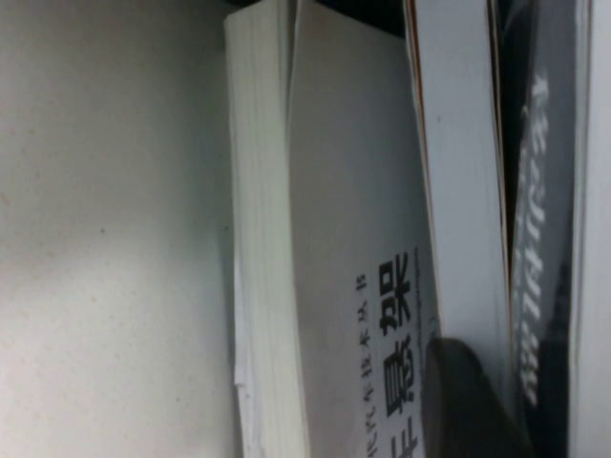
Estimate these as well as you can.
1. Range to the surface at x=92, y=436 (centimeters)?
The estimated depth of the surface at x=92, y=436 from the camera is 12.7 cm.
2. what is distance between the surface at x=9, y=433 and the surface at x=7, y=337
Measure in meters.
The estimated distance from the surface at x=7, y=337 to the surface at x=9, y=433 is 0.019 m.
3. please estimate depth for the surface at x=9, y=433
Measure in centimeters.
Seen from the camera, the surface at x=9, y=433 lies at a depth of 11.2 cm.
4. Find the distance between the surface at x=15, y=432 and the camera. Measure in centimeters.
In camera coordinates, the surface at x=15, y=432 has a depth of 11.3 cm.
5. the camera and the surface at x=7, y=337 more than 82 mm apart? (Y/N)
Y
